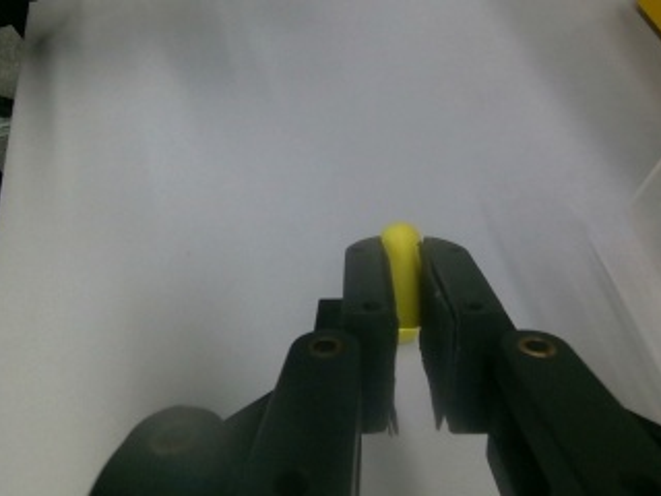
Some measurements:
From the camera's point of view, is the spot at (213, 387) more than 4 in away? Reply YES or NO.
YES
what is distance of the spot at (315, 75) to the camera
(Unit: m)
0.242 m
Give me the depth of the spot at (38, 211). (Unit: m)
0.223 m
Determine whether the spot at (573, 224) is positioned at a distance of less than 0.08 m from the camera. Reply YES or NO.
NO
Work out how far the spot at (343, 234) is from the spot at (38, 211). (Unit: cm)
14.8 cm
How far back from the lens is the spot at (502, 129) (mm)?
210 mm
